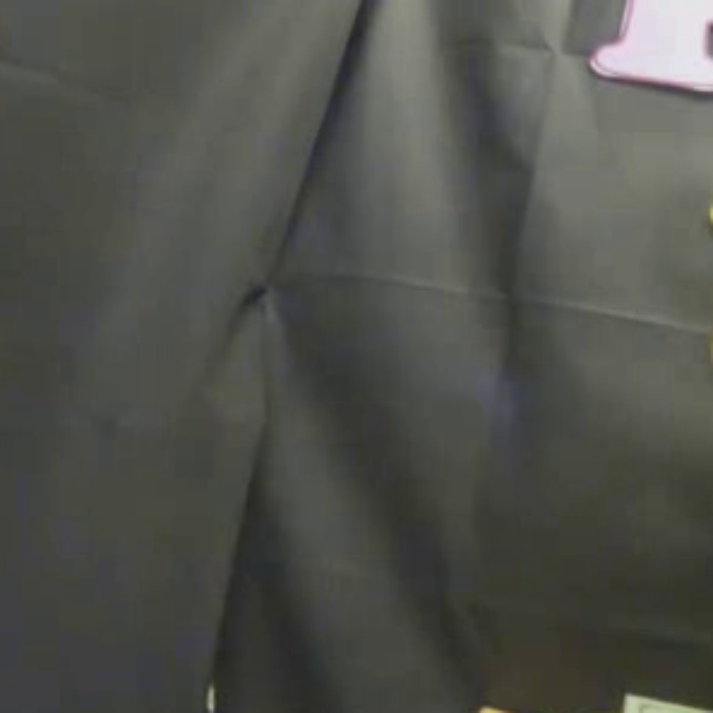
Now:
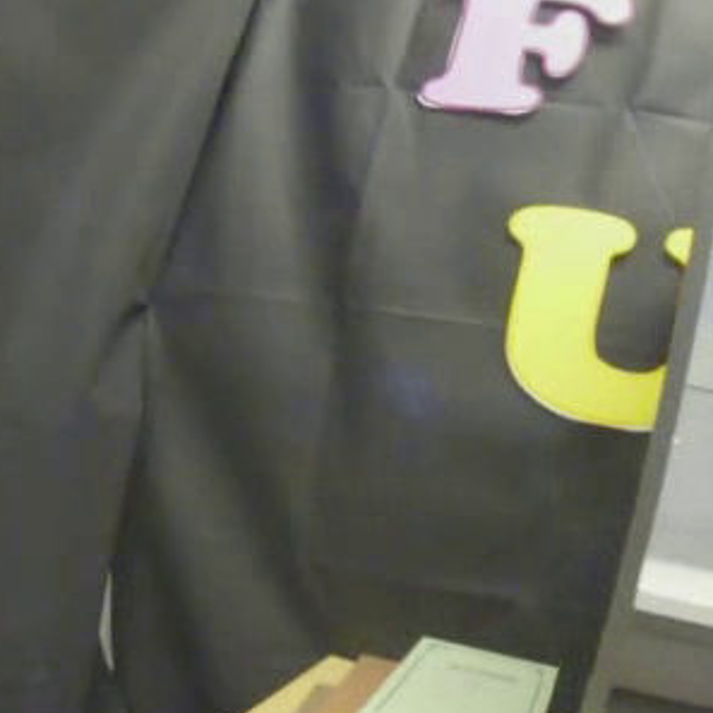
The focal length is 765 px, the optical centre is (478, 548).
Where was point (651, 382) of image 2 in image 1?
out of view
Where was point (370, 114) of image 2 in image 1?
[536, 79]
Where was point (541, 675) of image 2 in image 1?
out of view
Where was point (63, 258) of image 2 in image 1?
[173, 224]
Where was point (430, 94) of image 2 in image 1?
[606, 63]
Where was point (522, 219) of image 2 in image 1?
out of view
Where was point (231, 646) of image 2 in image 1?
[368, 701]
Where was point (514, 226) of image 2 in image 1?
out of view
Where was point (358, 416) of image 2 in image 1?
[536, 430]
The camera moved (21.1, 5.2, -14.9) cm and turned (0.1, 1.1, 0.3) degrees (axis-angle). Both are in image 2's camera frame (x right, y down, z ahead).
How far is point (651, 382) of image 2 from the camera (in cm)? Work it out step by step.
Same point in image 1: out of view, so can't triangulate
Depth by eye ≈ 92.4 cm
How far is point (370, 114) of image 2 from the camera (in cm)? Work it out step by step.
Same point in image 1: (536, 79)
Lens distortion: too large to triangulate
Depth by eye ≈ 96.3 cm
